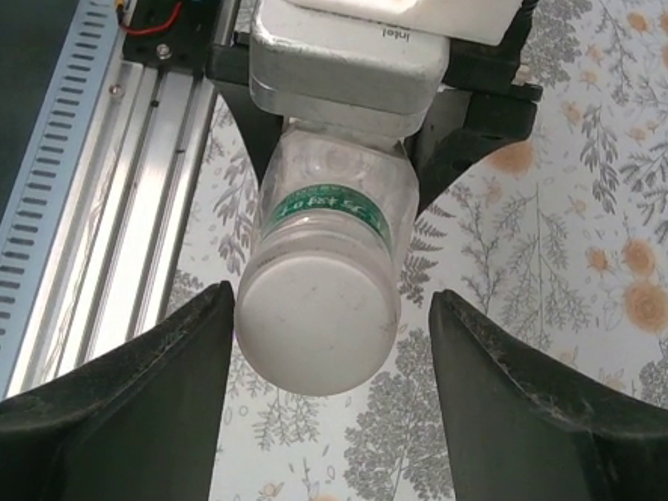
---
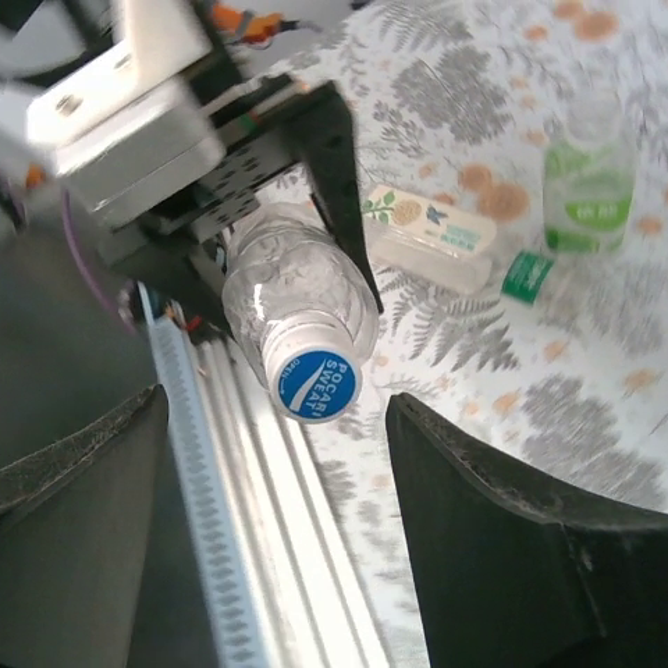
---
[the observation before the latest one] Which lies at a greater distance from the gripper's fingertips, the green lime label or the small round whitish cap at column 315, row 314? green lime label
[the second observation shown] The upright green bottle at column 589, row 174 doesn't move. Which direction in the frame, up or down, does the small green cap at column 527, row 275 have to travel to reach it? up
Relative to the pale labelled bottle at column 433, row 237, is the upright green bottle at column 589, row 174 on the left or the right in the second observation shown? right
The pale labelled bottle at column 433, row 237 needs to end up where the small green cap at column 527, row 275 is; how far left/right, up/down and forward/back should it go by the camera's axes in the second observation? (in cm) right: 6.7, down: 3.4, back: 2.5
